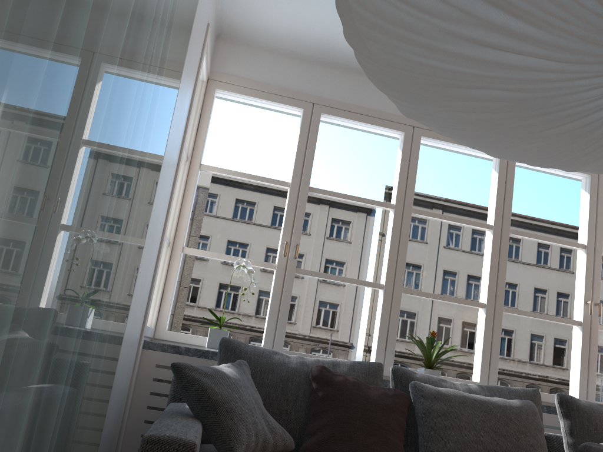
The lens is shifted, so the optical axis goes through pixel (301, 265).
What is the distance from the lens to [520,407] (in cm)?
249

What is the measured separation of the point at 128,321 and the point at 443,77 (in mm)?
1515

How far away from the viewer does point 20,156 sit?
32.3 inches

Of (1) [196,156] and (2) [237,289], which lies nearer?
(1) [196,156]

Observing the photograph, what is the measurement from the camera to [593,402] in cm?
277

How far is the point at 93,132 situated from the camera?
117 centimetres

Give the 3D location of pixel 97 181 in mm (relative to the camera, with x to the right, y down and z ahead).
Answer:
(-500, -205, 1275)

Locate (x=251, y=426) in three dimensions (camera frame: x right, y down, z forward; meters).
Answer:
(-0.19, 0.61, 1.96)

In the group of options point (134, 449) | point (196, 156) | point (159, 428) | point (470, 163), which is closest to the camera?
point (159, 428)

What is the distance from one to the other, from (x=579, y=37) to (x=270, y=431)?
66.6 inches

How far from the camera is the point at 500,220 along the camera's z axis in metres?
3.47

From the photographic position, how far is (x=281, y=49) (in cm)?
339

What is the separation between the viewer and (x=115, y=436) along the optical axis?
2326mm

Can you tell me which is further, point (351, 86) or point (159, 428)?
point (351, 86)

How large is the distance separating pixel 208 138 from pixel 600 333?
37.9 meters

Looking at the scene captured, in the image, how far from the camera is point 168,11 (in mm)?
1736

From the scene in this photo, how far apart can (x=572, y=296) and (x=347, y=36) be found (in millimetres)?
52570

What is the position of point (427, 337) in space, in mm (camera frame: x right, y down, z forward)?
(704, 406, 2916)

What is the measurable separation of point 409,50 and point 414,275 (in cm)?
5366

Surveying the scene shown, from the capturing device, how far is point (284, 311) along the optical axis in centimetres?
313

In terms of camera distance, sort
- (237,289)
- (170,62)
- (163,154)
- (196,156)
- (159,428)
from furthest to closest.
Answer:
(237,289) > (196,156) > (163,154) > (170,62) > (159,428)

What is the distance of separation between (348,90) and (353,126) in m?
35.3

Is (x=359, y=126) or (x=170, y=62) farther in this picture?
(x=359, y=126)
